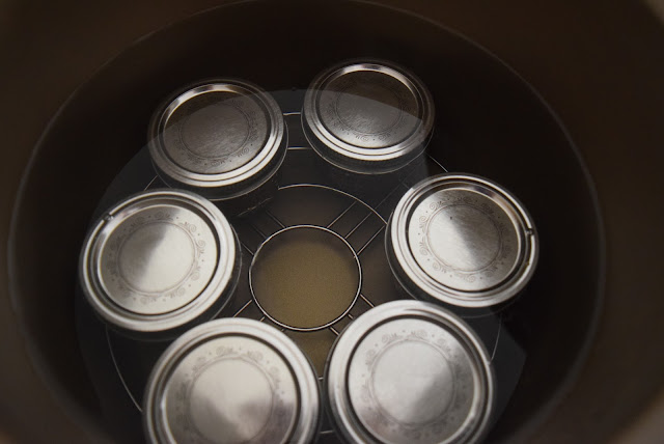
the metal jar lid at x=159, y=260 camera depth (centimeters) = 27.3
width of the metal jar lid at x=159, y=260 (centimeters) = 7.1
